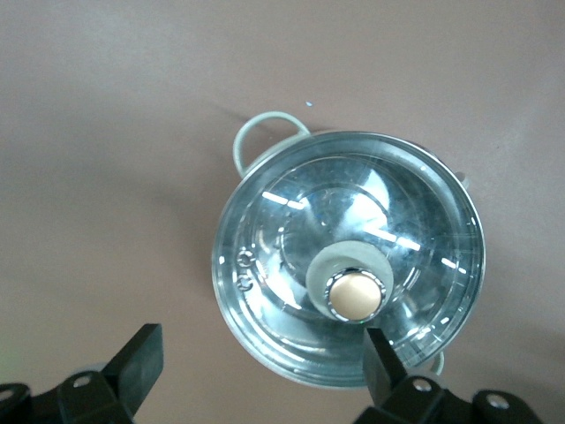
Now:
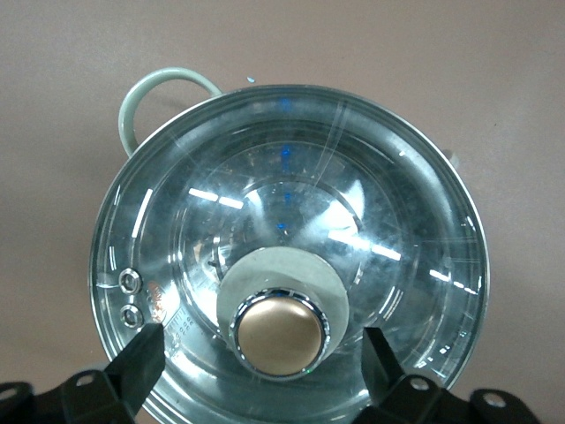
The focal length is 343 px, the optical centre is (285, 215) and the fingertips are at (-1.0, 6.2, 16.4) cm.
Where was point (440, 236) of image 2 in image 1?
[452, 235]
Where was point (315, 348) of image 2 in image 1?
[377, 304]
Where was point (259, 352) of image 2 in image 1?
[343, 307]
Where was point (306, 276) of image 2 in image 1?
[368, 260]
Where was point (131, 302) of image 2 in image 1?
[244, 272]
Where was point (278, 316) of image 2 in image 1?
[355, 285]
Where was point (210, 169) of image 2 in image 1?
[284, 179]
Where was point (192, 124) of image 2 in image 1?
[287, 154]
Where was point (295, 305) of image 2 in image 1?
[364, 278]
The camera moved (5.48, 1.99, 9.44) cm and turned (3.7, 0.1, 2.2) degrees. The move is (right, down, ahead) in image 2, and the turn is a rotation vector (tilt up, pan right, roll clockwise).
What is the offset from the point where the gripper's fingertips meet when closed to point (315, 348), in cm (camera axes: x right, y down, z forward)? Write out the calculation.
In image 1: (377, 304)
Lens distortion: small
Without the rotation = (377, 304) rotated by (-3.7, -0.1, -2.2) degrees = (382, 324)
Shift in x = 382 - 315 = 67 px
Pixels from centre = 382 - 285 = 97 px
Depth = (focal length * move right - pixels from centre * move ahead) / shift = (343 * 5.48 - 97 * 9.44) / 67 = (1879.64 - 915.68) / 67 = 963.96 / 67 = 14.4 cm
Right of the camera = (x - centre x) * depth / focal length = (315 - 285) * 14.4 / 343 = 1.3 cm
Down from the camera = (y - centre y) * depth / focal length = (348 - 215) * 14.4 / 343 = 5.6 cm
From the fingertips = (right, down, depth) - fingertips = (1.3, 5.6, 14.4) - (-1.0, 6.2, 16.4) = (2.3, -0.6, -2.0) cm
Between the fingers? maybe
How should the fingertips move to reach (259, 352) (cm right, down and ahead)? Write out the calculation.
In image 1: (343, 307)
Lens distortion: small
Without the rotation = (343, 307) rotated by (-3.7, -0.1, -2.2) degrees = (347, 329)
Shift in x = 347 - 259 = 88 px
Pixels from centre = 347 - 285 = 62 px
Depth = (focal length * move right - pixels from centre * move ahead) / shift = (343 * 5.48 - 62 * 9.44) / 88 = (1879.64 - 585.28) / 88 = 1294.36 / 88 = 14.7 cm
Right of the camera = (x - centre x) * depth / focal length = (259 - 285) * 14.7 / 343 = -1.1 cm
Down from the camera = (y - centre y) * depth / focal length = (352 - 215) * 14.7 / 343 = 5.9 cm
From the fingertips = (right, down, depth) - fingertips = (-1.1, 5.9, 14.7) - (-1.0, 6.2, 16.4) = (-0.1, -0.3, -1.7) cm
Between the fingers? yes
